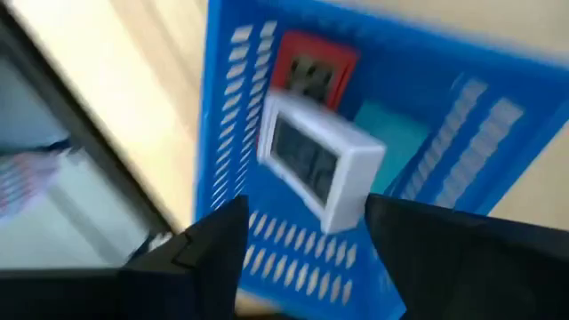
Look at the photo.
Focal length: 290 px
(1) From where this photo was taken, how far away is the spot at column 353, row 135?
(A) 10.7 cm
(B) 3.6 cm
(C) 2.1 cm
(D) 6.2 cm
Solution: (A)
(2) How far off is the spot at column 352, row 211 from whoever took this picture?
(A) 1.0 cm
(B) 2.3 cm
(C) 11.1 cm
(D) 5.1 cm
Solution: (C)
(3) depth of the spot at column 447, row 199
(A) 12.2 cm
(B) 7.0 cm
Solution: (A)
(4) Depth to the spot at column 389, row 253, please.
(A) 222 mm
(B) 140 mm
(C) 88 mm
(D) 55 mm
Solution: (C)
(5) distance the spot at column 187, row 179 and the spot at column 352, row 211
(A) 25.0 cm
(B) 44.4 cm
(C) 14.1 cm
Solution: (C)
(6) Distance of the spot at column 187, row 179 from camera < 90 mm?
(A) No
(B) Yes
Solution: (A)
